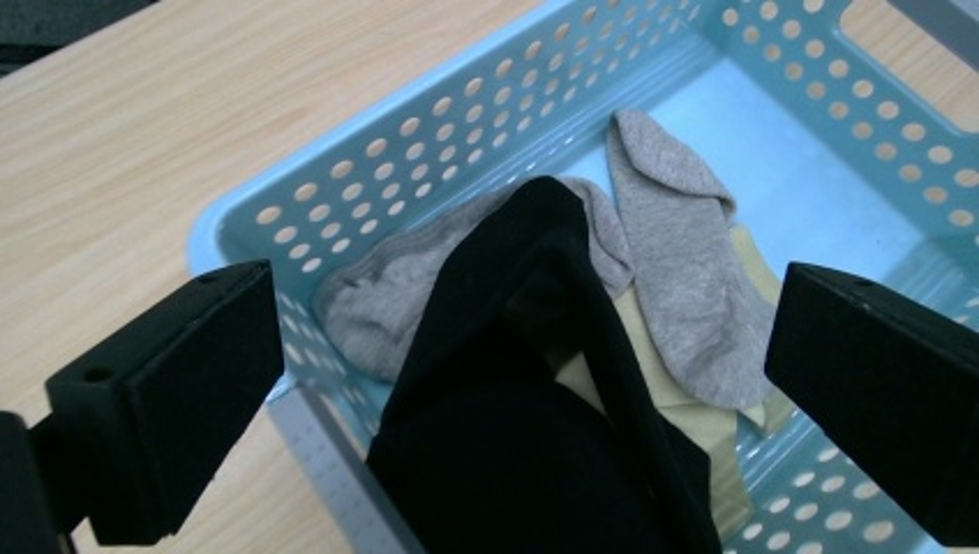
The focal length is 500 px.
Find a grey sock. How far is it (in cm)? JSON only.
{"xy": [707, 315], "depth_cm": 22.1}
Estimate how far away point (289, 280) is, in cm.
21.1
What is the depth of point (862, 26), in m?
0.304
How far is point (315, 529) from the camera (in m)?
0.208
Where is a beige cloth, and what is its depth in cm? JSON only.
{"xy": [707, 421], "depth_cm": 21.8}
